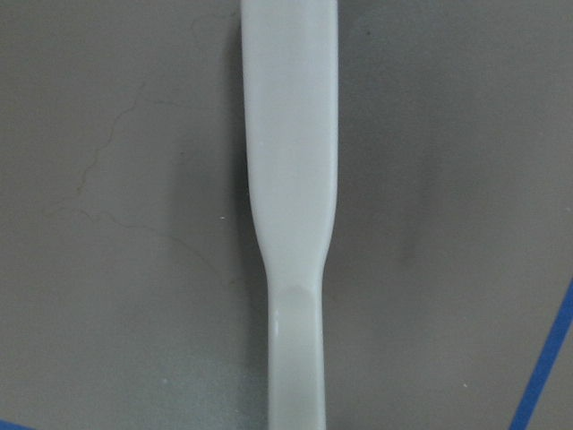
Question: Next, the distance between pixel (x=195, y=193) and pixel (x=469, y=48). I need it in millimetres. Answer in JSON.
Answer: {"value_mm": 166}

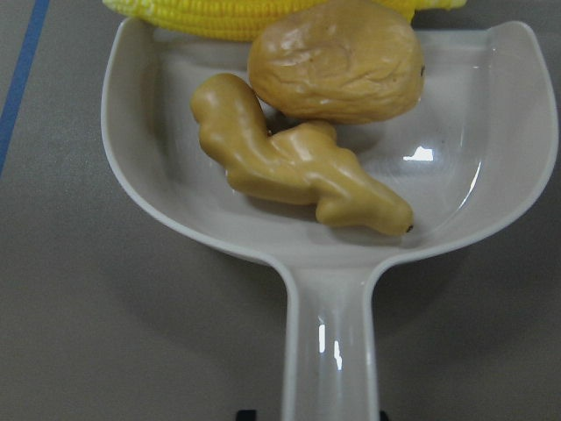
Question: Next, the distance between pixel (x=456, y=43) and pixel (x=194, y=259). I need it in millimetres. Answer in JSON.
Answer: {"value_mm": 200}

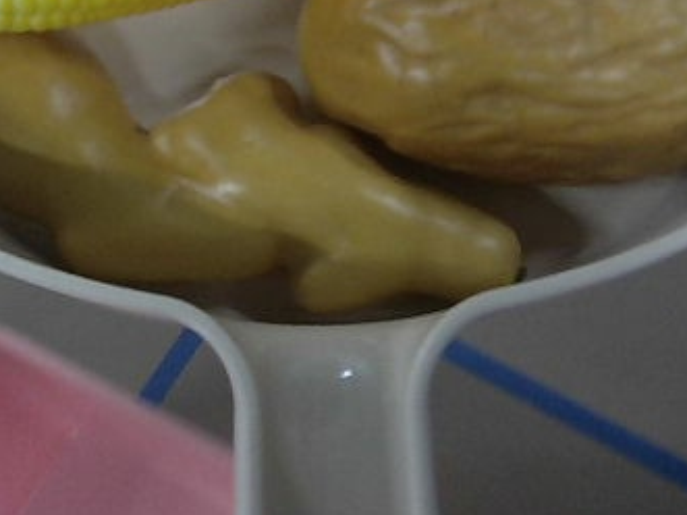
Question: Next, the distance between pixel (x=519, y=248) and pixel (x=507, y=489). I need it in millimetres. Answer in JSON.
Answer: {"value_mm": 191}

